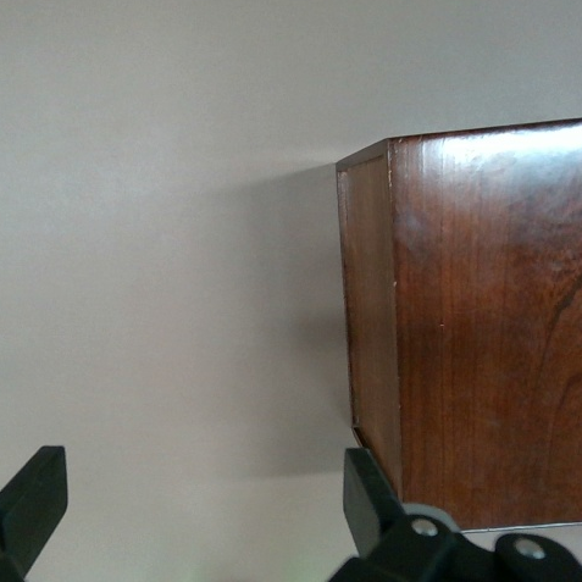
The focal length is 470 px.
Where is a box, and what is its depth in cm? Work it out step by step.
Location: (487, 312)
Opposite edges: (477, 130), (502, 526)
Span in the image = sqrt((502 - 477)^2 + (526 - 130)^2) = 397 px
True span: about 33.9 cm
Distance from the camera = focal length * true span / span in the image = 470 * 33.9 / 397 = 40.1 cm
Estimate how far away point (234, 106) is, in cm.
56.1
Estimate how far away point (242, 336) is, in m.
0.610
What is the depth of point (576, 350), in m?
0.384
